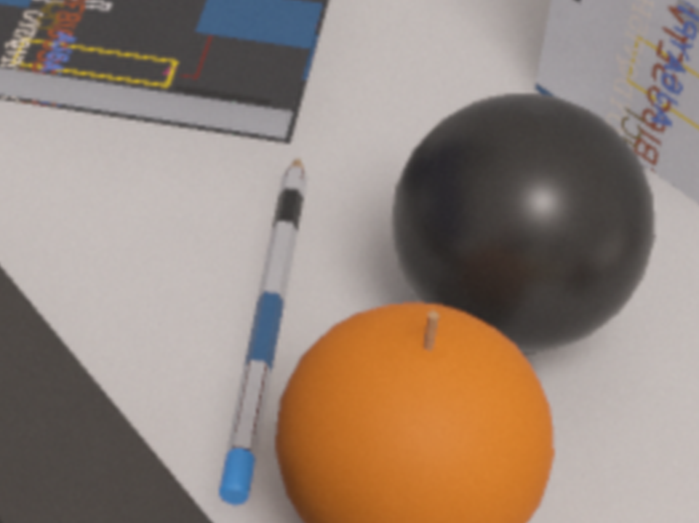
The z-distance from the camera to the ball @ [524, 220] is 485 mm.
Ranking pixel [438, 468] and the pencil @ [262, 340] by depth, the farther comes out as the pencil @ [262, 340].
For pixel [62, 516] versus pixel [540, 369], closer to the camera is pixel [62, 516].
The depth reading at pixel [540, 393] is 451 mm.
